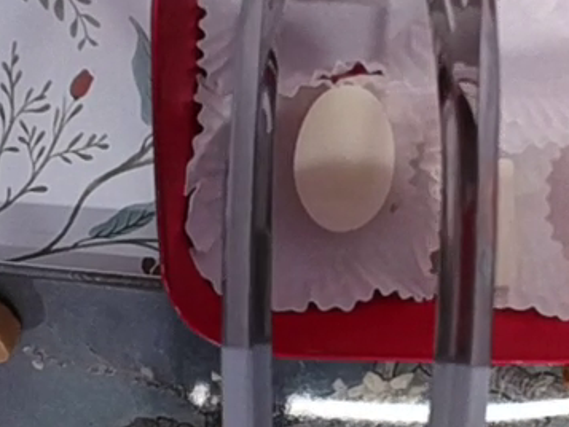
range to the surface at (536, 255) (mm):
143
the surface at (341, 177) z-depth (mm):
144
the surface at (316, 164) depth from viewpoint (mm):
143
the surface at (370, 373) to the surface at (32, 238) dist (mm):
127
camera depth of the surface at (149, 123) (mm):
164
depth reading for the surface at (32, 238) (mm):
179
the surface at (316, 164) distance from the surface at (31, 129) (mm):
97
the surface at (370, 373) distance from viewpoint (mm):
179
